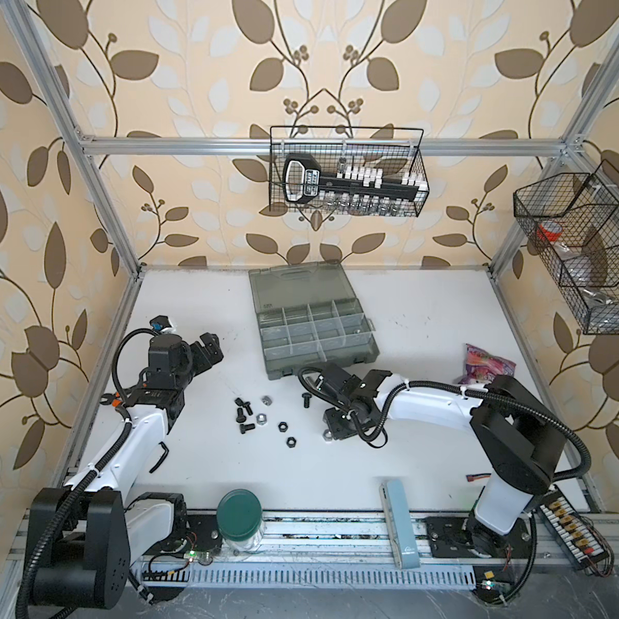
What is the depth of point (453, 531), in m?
0.75
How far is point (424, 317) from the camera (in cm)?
110.5
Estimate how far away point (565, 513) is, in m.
0.76
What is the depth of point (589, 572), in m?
0.70
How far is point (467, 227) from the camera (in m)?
1.14
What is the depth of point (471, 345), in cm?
102.3
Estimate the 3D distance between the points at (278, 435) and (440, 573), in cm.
41.0
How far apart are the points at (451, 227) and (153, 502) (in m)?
1.04
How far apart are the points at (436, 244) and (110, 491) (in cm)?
108.4
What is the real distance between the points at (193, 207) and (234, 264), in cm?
24.6
